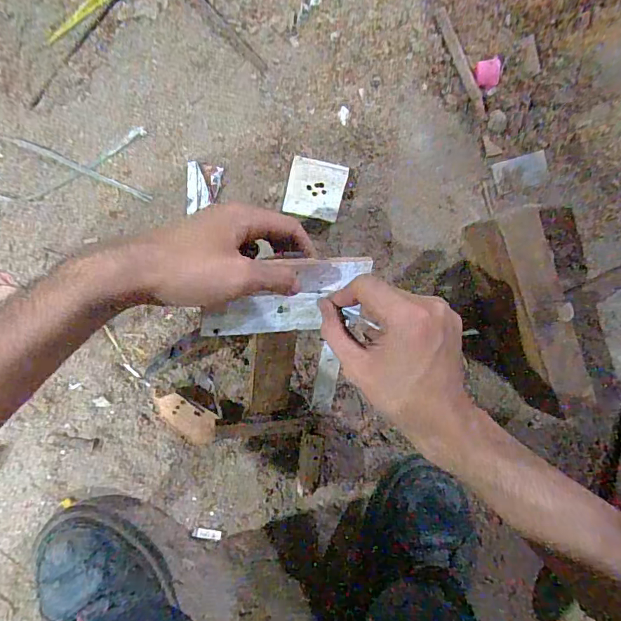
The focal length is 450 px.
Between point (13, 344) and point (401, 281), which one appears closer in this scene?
point (13, 344)

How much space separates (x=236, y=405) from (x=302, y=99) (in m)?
0.297

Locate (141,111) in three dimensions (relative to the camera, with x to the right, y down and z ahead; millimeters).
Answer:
(-148, -174, 408)

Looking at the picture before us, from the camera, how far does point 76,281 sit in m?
0.248

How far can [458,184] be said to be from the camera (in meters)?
0.442

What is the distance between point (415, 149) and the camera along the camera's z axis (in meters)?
0.438

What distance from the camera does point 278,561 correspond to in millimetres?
452

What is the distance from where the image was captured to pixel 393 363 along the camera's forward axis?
0.941ft

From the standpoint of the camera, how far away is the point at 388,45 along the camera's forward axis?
41.9 centimetres

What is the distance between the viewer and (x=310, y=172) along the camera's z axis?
16.44 inches

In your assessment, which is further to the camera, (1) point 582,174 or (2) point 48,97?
(1) point 582,174

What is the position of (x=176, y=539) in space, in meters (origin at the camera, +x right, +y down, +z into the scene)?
(-0.132, 0.227, 0.440)

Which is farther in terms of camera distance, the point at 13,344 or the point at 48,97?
the point at 48,97

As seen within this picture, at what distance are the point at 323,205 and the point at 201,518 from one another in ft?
1.079

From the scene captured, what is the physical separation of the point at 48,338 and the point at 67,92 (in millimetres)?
275

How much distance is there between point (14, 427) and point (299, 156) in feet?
1.199

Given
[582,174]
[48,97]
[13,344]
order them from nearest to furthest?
[13,344] < [48,97] < [582,174]

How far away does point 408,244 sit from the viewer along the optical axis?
437 millimetres

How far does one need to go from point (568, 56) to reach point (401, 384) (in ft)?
1.221

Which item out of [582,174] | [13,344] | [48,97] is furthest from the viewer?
[582,174]

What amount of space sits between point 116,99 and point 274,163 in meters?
0.144

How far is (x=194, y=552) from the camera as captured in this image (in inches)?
17.51

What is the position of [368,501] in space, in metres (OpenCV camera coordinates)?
(0.059, 0.195, 0.446)
